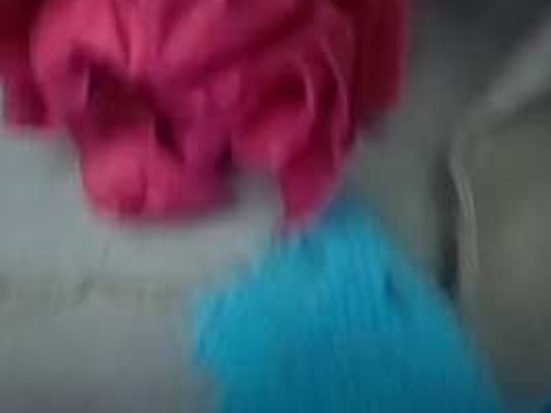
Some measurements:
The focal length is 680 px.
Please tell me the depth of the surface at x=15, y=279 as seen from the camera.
11.5 cm
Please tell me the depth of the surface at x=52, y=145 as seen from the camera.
11.6 cm
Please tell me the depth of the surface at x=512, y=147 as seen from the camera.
11.1 cm
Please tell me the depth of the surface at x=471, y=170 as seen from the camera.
11.1 cm
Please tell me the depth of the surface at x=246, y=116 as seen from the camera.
7.8 cm
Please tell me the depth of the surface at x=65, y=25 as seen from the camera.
7.0 cm
